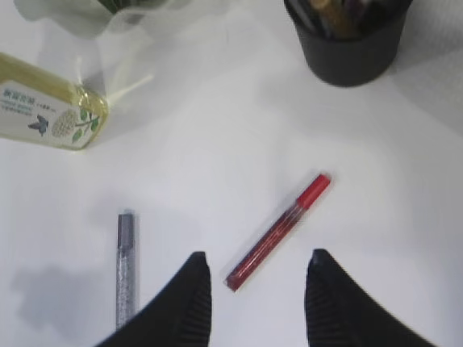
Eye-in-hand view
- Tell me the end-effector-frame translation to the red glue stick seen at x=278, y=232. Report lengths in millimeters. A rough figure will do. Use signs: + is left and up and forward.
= (-22, -108, +186)
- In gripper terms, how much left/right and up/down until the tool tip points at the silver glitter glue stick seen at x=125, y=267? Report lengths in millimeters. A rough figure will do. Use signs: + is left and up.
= (+117, -153)
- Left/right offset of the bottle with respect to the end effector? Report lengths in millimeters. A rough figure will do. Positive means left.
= +165
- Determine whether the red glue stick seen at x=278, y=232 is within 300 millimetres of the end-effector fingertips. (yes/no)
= yes
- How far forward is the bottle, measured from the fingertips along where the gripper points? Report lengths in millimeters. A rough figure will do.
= 224
